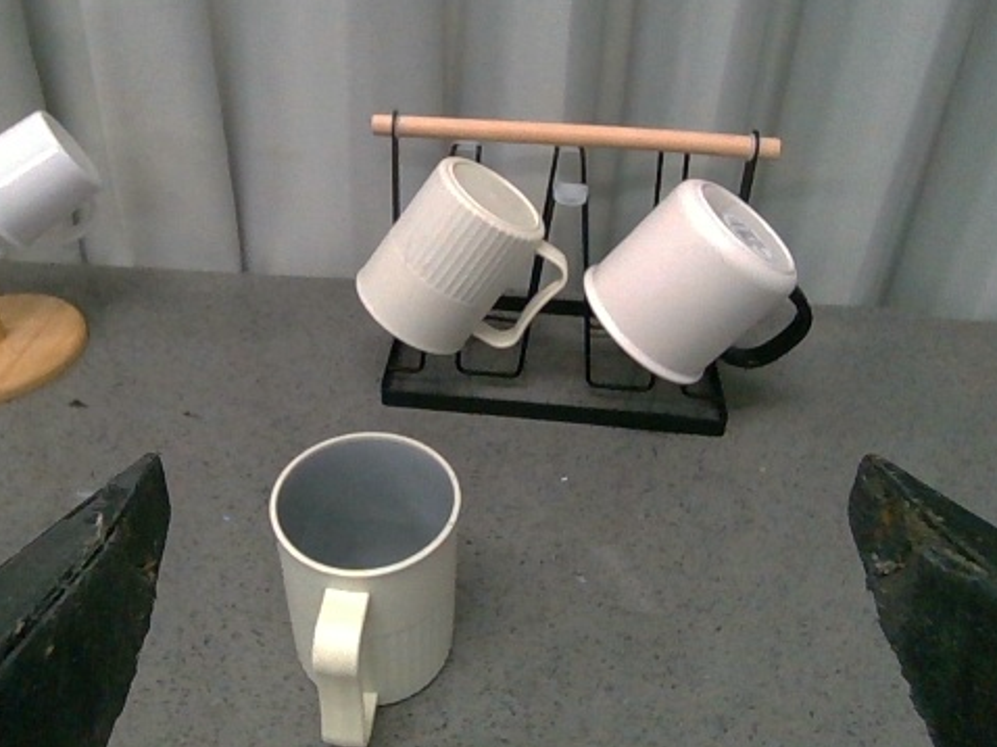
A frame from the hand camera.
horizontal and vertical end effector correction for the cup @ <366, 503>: left by 37 millimetres and down by 221 millimetres
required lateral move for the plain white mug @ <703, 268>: right
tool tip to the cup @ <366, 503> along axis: 221 millimetres
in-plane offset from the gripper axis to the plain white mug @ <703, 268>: right by 142 millimetres and down by 145 millimetres
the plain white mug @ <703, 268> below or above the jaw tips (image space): above
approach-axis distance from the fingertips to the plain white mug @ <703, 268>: 319 millimetres
